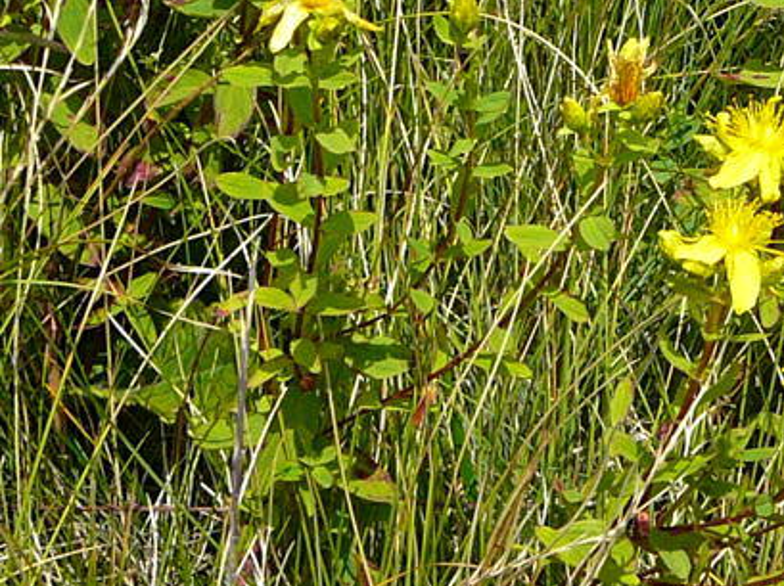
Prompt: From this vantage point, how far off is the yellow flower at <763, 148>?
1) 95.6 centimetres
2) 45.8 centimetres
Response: 2) 45.8 centimetres

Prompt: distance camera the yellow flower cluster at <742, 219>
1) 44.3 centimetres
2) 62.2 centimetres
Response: 1) 44.3 centimetres

